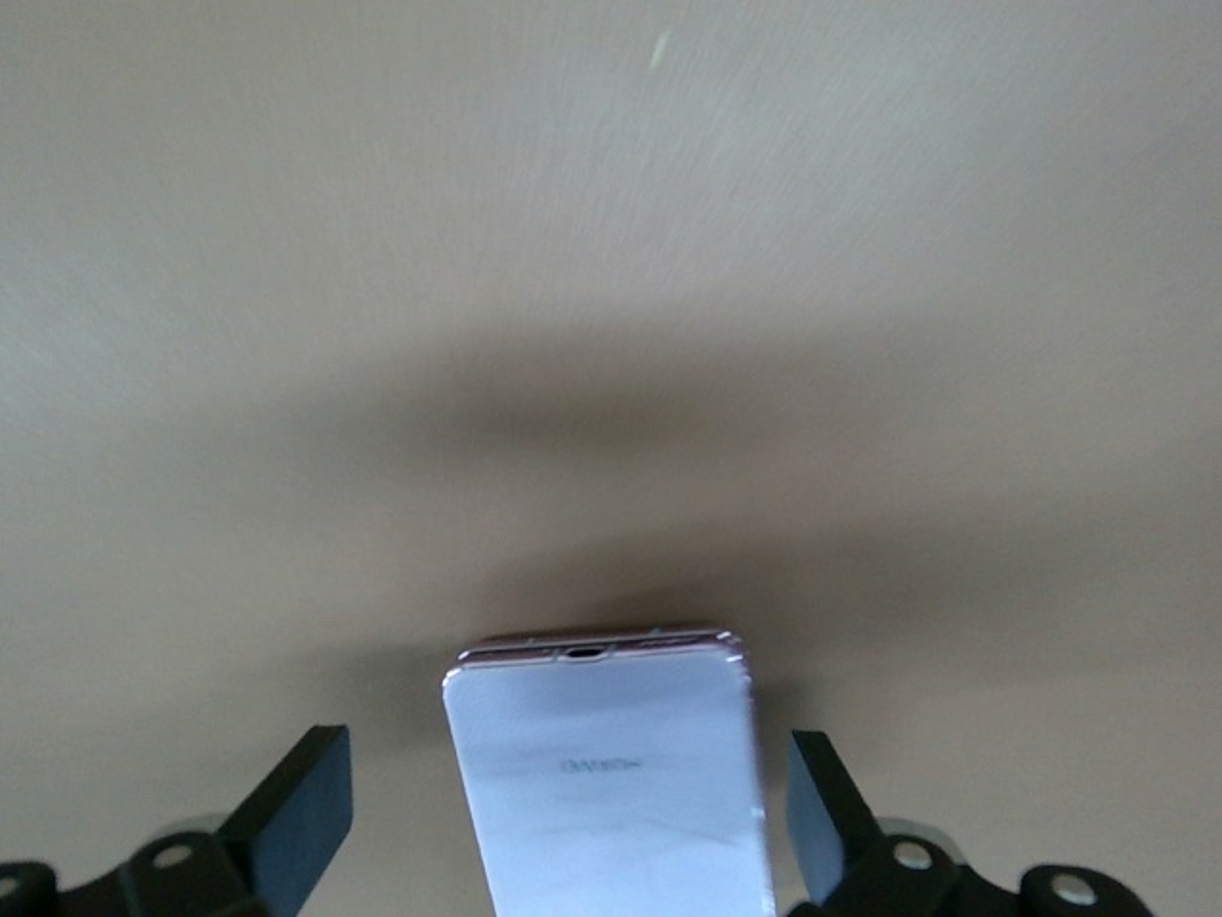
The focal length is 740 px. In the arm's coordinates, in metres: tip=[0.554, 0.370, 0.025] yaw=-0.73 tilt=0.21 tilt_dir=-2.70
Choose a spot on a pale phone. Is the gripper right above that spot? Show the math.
Pale phone: at (608, 755)
Spot straight below the gripper: (577, 716)
Offset right in the picture ≈ 0.008 m
Offset up in the picture ≈ -0.010 m
Picture right, in the arm's axes = (cos(yaw), sin(yaw)) = (cos(-0.73), sin(-0.73)) = (0.745, -0.667)
Picture up, in the arm's axes = (-sin(yaw), cos(yaw)) = (0.667, 0.745)
Move = offset right * picture right + offset up * picture up = 0.008 * (0.745, -0.667) + (-0.010) * (0.667, 0.745) = (-0.001, -0.013) m
New position = tip + move = (0.554, 0.370) + (-0.001, -0.013) = (0.553, 0.357) m
Distance to move = sqrt((-0.001)^2 + (-0.013)^2) = 0.013 m
Lined up (within 0.02 m)? 0.013 < 0.02, so yes
